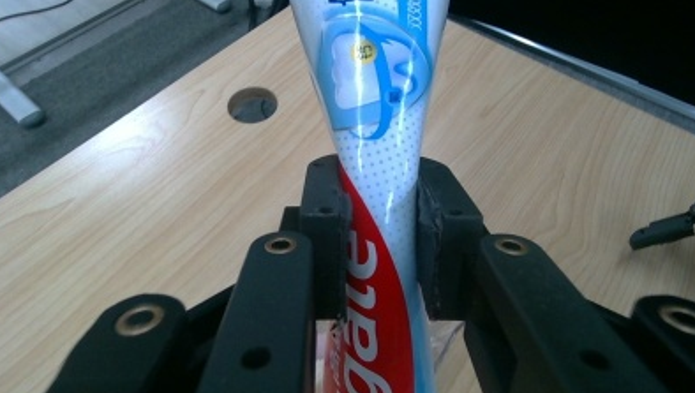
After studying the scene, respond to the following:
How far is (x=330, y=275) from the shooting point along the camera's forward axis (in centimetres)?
8.0

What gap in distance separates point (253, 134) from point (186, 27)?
1213 mm

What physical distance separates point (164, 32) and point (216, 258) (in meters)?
1.30

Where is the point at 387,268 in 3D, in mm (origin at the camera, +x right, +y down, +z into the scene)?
(9, 16, 84)

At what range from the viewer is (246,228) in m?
0.31

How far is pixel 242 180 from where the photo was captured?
0.33 m

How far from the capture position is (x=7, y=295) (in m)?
0.28

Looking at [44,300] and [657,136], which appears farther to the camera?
[657,136]

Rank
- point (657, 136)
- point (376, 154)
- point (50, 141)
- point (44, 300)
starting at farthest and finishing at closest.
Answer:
point (50, 141)
point (657, 136)
point (44, 300)
point (376, 154)

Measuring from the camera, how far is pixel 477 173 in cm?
34.4

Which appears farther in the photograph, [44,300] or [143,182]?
[143,182]

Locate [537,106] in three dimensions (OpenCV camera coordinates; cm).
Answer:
(19.4, -9.2, 38.8)

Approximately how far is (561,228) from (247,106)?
31.4 cm

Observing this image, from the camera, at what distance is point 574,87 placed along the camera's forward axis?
0.41 metres

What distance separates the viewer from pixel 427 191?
0.291 ft

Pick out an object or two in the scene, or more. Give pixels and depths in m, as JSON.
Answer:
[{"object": "toothpaste tube", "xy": [369, 115], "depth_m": 0.085}]

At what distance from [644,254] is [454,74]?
0.24m

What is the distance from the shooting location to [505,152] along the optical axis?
0.36 metres
